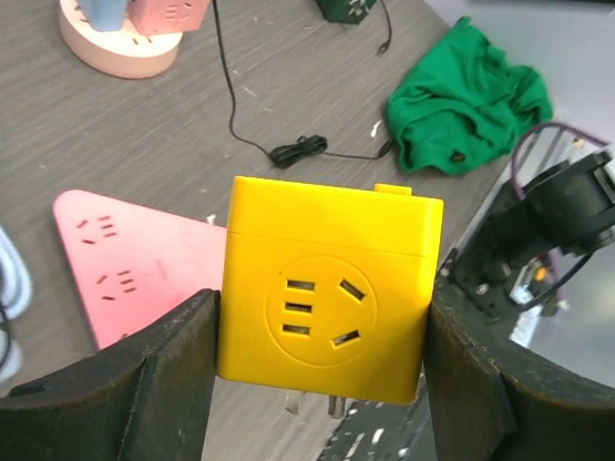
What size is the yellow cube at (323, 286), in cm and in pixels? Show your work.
Real span ~ 5.7 cm
Endpoints: (224, 274), (430, 299)
Span in pixels = sqrt((430 - 224)**2 + (299 - 274)**2) = 208 px
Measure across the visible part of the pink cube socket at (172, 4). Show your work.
Real span ~ 6.6 cm
Endpoints: (129, 4), (208, 4)
Span in pixels = 208 - 129 = 79 px
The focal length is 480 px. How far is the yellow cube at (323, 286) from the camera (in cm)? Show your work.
Depth = focal length * real span / span in pixels = 480 * 5.7 / 208 = 13.2 cm
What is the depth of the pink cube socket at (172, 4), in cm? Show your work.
Depth = focal length * real span / span in pixels = 480 * 6.6 / 79 = 40.1 cm
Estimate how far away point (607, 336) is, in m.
0.586
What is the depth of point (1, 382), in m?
0.274
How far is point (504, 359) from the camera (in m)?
0.090
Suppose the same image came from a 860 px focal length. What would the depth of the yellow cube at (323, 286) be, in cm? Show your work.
Depth = focal length * real span / span in pixels = 860 * 5.7 / 208 = 23.6 cm
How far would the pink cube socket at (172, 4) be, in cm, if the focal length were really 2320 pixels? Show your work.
Depth = focal length * real span / span in pixels = 2320 * 6.6 / 79 = 193.8 cm
